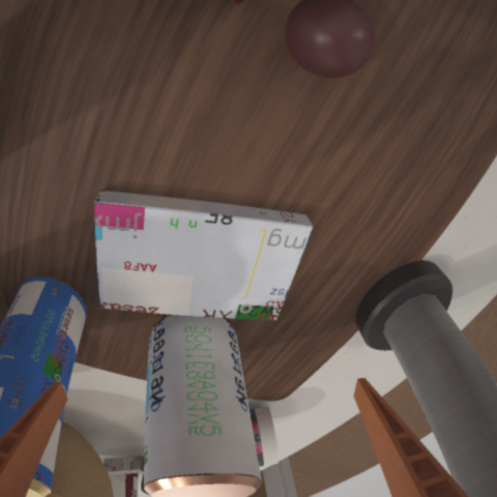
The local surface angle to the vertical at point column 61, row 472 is 7 degrees.
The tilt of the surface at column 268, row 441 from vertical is 32 degrees.
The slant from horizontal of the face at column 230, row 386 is 90 degrees.
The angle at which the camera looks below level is 54 degrees.
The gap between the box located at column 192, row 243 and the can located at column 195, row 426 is 5 mm.
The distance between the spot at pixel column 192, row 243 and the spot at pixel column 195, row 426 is 98 mm.
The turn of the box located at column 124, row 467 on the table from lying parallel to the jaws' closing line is 18 degrees.
